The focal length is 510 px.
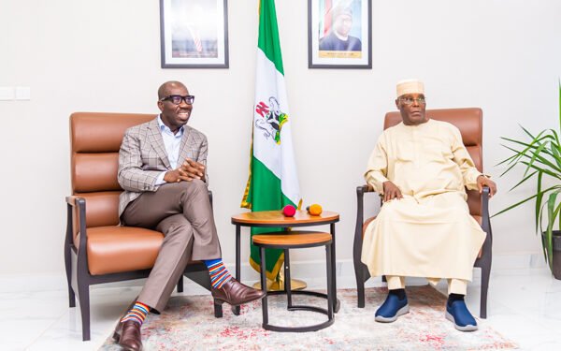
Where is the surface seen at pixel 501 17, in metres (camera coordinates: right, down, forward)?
(1.60, -1.14, 3.71)

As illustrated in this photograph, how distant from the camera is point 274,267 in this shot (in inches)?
128

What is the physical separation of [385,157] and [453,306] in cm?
95

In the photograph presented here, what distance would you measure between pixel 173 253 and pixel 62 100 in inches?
61.7

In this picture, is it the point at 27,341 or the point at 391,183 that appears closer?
the point at 27,341

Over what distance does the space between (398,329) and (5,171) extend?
2612 mm

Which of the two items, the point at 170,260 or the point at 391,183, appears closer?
the point at 170,260

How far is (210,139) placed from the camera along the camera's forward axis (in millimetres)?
3500

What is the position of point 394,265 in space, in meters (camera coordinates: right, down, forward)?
(0.58, 0.46, 2.62)

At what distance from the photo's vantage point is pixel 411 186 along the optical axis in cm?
292

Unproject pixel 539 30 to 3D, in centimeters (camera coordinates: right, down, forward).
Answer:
(189, -106, 375)

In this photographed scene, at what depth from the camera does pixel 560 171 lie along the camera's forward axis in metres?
3.43

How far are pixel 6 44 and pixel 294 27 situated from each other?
74.2 inches

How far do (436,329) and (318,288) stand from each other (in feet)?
3.20

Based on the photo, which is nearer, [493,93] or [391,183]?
[391,183]

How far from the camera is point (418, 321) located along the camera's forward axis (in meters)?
2.58

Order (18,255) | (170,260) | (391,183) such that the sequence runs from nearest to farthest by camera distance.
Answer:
1. (170,260)
2. (391,183)
3. (18,255)

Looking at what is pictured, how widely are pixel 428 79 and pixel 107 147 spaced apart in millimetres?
2235

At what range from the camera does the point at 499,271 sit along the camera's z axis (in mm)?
3689

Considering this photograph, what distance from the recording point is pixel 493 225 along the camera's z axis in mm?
3764

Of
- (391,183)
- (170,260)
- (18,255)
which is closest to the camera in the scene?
(170,260)

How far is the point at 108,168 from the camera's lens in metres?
2.97

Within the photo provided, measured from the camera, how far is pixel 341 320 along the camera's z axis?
261 centimetres
